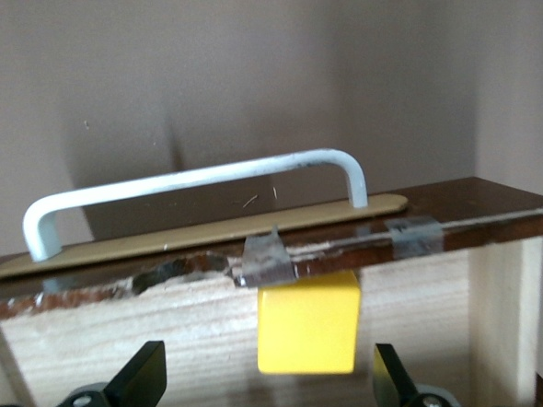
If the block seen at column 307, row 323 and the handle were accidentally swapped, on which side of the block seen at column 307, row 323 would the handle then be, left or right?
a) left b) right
b) right
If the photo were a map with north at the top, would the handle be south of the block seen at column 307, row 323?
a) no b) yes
a) no
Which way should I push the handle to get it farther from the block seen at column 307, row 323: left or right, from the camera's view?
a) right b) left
b) left
